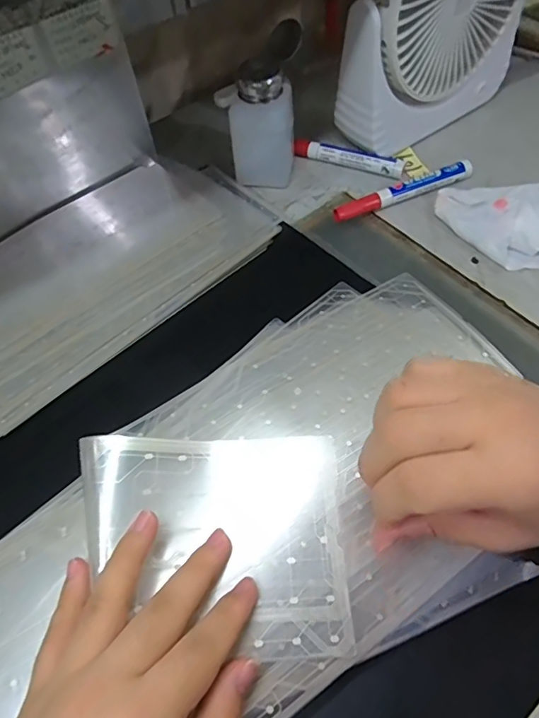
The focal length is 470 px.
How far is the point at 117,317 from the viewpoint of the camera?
376mm

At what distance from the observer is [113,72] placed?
0.406 m

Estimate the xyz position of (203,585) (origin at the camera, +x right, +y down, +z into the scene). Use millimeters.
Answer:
(-32, 109, 225)

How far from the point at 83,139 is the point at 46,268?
12.7 cm

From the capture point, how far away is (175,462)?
0.266m

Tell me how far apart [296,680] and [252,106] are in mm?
422

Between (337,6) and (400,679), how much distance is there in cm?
69.0

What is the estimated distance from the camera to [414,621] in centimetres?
24.7

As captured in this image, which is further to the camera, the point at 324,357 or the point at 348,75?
the point at 348,75

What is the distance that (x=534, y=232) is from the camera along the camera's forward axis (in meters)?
0.401

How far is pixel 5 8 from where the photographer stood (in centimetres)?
20.0

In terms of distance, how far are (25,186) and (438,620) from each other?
1.495 ft

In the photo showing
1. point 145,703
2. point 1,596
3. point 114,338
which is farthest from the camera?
point 114,338

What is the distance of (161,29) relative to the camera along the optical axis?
1.741 feet

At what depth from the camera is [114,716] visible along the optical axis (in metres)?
0.173

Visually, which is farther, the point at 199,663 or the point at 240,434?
the point at 240,434

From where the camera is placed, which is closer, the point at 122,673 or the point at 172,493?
the point at 122,673

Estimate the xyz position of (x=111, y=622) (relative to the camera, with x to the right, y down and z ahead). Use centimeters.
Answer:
(-7.0, 11.7, 20.8)

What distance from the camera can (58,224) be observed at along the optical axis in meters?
0.434

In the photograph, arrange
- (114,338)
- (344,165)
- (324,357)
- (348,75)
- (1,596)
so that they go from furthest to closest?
(344,165), (348,75), (114,338), (324,357), (1,596)

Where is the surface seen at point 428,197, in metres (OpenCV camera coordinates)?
(0.151, -0.153, 0.444)

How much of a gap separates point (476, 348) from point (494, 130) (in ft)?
1.086

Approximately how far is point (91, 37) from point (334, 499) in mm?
398
